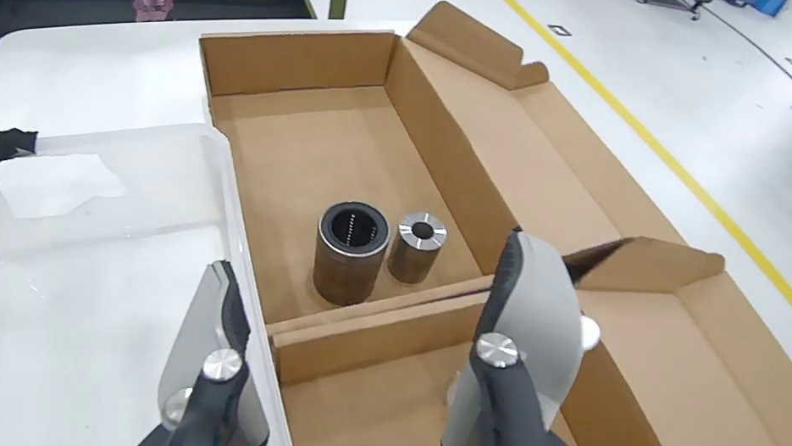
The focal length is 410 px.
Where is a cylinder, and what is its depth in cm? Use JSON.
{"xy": [352, 230], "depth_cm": 31.1}
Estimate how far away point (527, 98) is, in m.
0.566
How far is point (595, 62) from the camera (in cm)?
208.7
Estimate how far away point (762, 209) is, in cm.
166.9
